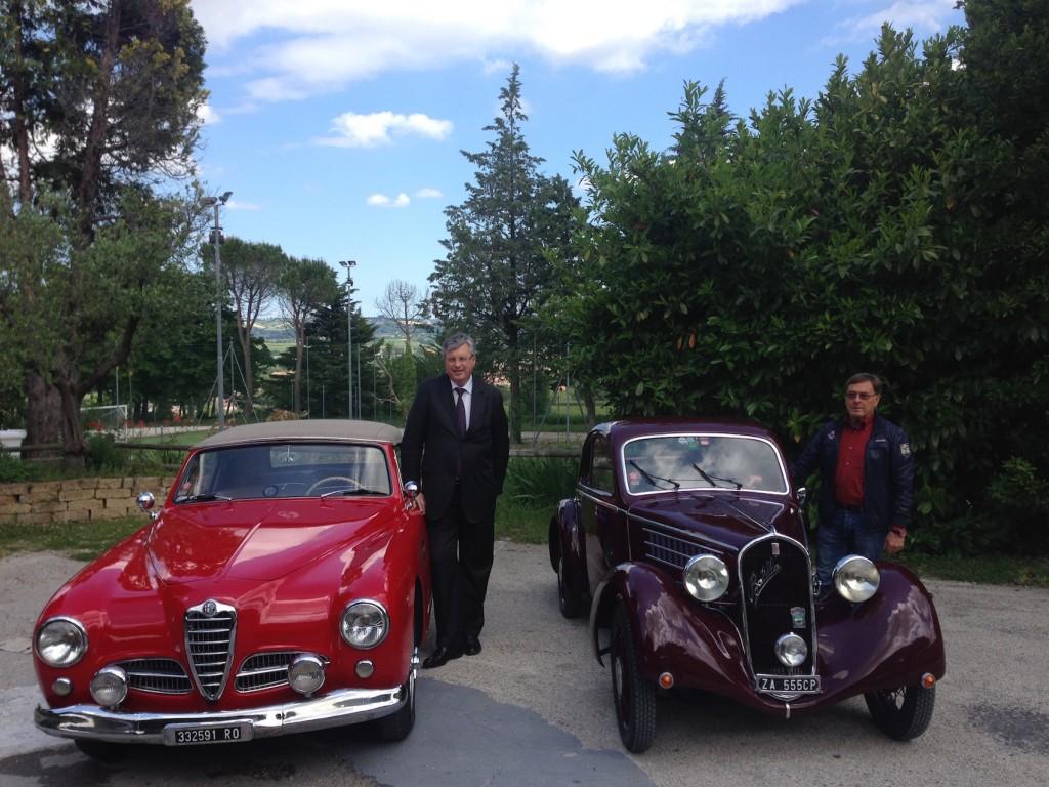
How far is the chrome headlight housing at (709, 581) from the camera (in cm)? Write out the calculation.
Opposite edges: (706, 554), (706, 603)
Physical span: about 24.3 cm
Span in the image = 603 - 554 = 49 px
Focal length: about 880 px
Distance from the camera = focal length * physical span / span in the image = 880 * 24.3 / 49 = 436.4 cm
